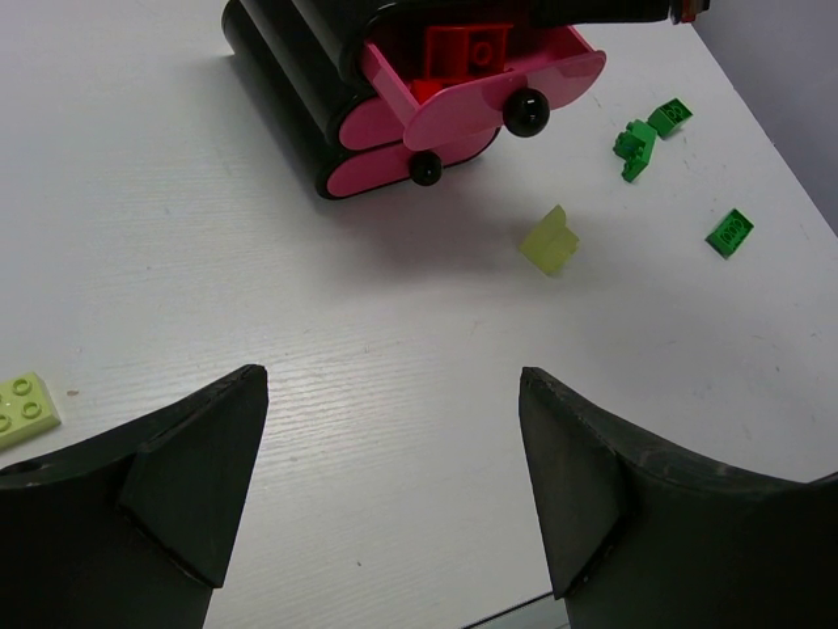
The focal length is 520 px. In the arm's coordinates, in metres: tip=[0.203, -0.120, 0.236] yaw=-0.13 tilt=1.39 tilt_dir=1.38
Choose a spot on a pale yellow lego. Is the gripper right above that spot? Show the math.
Pale yellow lego: at (551, 243)
Going straight down, the gripper lands at: (296, 499)
Gap right in the image ≈ 0.198 m
Gap up in the image ≈ 0.224 m
Image right, in the arm's axes = (cos(yaw), sin(yaw)) = (cos(-0.13), sin(-0.13)) = (0.992, -0.130)
Image up, in the arm's axes = (-sin(yaw), cos(yaw)) = (0.130, 0.992)
Move = gap right × image right + gap up × image up = 0.198 × (0.992, -0.130) + 0.224 × (0.130, 0.992) = (0.226, 0.196) m
New position = tip + move = (0.203, -0.120) + (0.226, 0.196) = (0.429, 0.076) m
Length of the move = √(0.226² + 0.196²) = 0.299 m
Lined up (within 0.02 m)? 0.299 ≥ 0.02, so no
